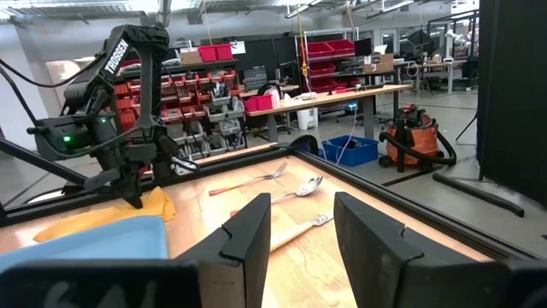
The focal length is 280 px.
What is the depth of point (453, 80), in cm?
497.3
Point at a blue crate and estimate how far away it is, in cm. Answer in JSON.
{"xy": [360, 155], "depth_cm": 289.4}
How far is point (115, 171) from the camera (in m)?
0.535
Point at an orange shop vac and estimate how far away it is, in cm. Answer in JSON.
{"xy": [413, 133], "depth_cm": 239.8}
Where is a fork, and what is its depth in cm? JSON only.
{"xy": [268, 176], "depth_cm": 68.7}
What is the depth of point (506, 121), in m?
1.744
